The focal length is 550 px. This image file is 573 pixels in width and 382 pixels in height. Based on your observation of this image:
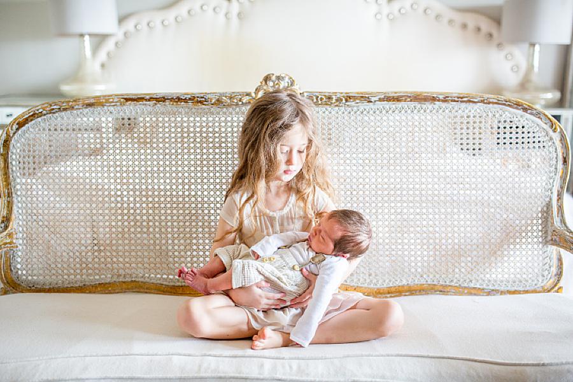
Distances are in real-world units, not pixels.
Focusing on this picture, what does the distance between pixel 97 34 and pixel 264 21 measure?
1.01 m

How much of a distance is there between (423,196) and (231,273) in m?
0.67

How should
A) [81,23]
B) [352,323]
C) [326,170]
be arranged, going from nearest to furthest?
1. [352,323]
2. [326,170]
3. [81,23]

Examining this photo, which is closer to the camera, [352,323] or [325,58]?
[352,323]

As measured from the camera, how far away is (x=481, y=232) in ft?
5.65

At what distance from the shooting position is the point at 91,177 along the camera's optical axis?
5.61ft

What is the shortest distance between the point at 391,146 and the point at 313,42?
1849 mm

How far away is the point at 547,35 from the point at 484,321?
2323 mm

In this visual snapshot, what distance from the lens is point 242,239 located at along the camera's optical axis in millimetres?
1568

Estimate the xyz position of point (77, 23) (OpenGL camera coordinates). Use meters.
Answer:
(-1.19, 0.96, -3.12)

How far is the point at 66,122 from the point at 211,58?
180cm

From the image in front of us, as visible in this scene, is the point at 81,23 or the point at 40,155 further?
the point at 81,23

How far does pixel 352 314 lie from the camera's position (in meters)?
1.40

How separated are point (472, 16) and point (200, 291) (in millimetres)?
2701

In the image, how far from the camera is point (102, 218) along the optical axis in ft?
5.64

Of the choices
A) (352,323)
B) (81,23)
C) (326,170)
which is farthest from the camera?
(81,23)

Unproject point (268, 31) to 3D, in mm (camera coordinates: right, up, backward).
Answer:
(-107, 979, -3354)

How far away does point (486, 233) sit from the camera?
1.72m

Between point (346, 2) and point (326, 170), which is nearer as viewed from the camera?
point (326, 170)

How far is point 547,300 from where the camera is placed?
5.23ft

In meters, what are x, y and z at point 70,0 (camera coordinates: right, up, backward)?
(-1.23, 1.08, -3.11)

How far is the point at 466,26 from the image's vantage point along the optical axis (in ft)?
11.1

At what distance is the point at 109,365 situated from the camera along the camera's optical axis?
1224mm
